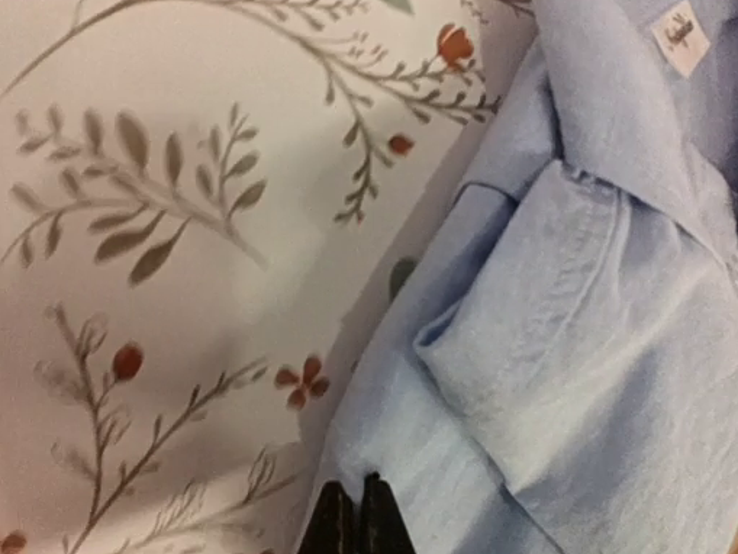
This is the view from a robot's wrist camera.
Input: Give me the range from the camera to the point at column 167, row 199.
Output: Its depth is about 8.7 cm.
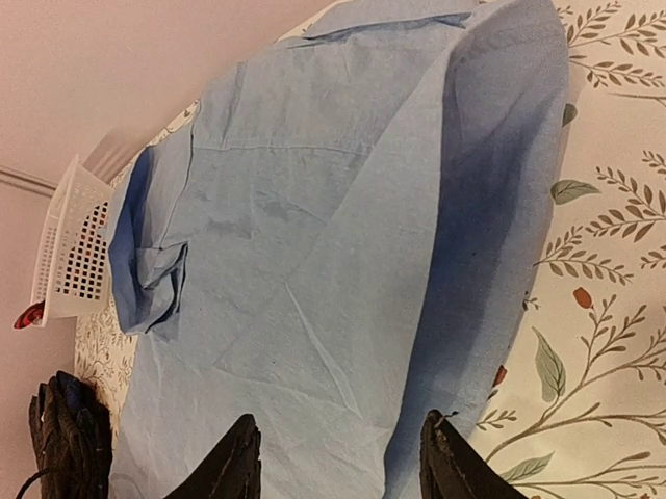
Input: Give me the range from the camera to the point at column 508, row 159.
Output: Its depth is about 15.0 cm.
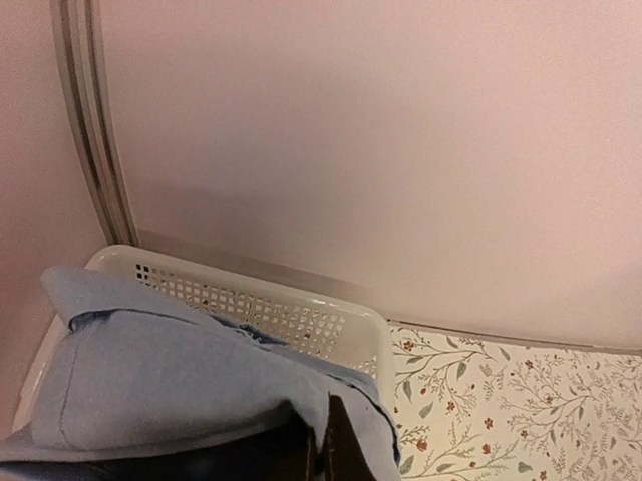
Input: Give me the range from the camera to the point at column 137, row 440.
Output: Its depth is about 8.4 cm.
